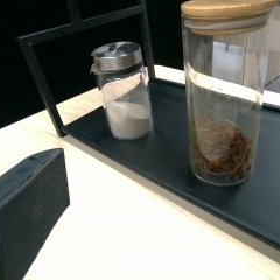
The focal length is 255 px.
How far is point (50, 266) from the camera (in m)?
0.204
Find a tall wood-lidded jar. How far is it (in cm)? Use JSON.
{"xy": [222, 105], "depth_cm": 19.8}
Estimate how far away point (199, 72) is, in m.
0.192
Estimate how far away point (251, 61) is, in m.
0.181
